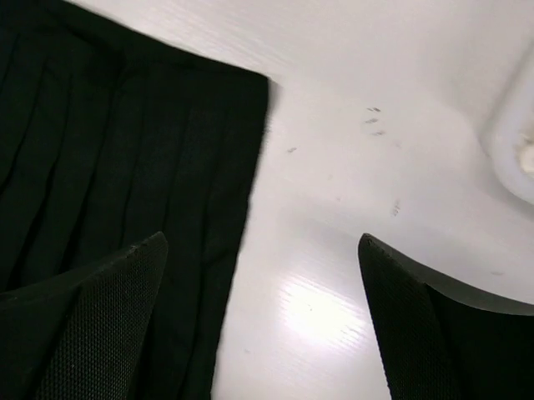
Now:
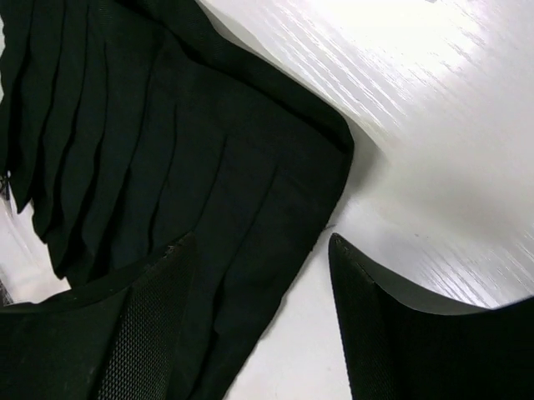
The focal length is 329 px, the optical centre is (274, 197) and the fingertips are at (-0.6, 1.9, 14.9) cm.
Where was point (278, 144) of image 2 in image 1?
[225, 97]
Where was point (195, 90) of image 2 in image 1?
[162, 82]
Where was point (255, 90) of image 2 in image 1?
[204, 71]
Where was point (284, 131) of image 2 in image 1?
[228, 87]
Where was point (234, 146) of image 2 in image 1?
[194, 111]
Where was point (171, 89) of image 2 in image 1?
[139, 89]
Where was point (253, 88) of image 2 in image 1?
[202, 71]
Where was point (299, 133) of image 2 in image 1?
[238, 85]
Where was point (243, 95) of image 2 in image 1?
[197, 76]
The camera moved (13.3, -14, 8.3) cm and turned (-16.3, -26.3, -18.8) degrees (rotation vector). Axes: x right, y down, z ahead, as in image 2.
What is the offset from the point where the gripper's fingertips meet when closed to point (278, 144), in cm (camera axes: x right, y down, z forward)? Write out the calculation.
Same point in image 1: (225, 97)
Lens distortion: small
With the camera's turn undone = (225, 97) rotated by (16.3, 26.3, 18.8) degrees = (445, -15)
Parallax in x = 445 - 278 = 167 px
Pixels from centre = 445 - 274 = 171 px
Depth = (focal length × move right - pixels from centre × move ahead) / parallax = (329 × 13.3 - 171 × 8.3) / 167 = (4375.7 - 1419.3) / 167 = 2956.4 / 167 = 17.7 cm
Right of the camera = (x - centre x) × depth / focal length = (278 - 274) × 17.7 / 329 = 0.2 cm
Down from the camera = (y - centre y) × depth / focal length = (144 - 197) × 17.7 / 329 = -2.9 cm
Offset = (right, down, depth) - fingertips = (0.2, -2.9, 17.7) - (-0.6, 1.9, 14.9) = (0.8, -4.8, 2.8) cm
Between the fingers? no
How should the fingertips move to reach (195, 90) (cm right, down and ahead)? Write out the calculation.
Same point in image 1: (162, 82)
Lens distortion: small
With the camera's turn undone = (162, 82) rotated by (16.3, 26.3, 18.8) degrees = (376, -43)
Parallax in x = 376 - 195 = 181 px
Pixels from centre = 376 - 274 = 102 px
Depth = (focal length × move right - pixels from centre × move ahead) / parallax = (329 × 13.3 - 102 × 8.3) / 181 = (4375.7 - 846.6) / 181 = 3529.1 / 181 = 19.5 cm
Right of the camera = (x - centre x) × depth / focal length = (195 - 274) × 19.5 / 329 = -4.7 cm
Down from the camera = (y - centre y) × depth / focal length = (90 - 197) × 19.5 / 329 = -6.3 cm
Offset = (right, down, depth) - fingertips = (-4.7, -6.3, 19.5) - (-0.6, 1.9, 14.9) = (-4.1, -8.2, 4.6) cm
Between the fingers? no
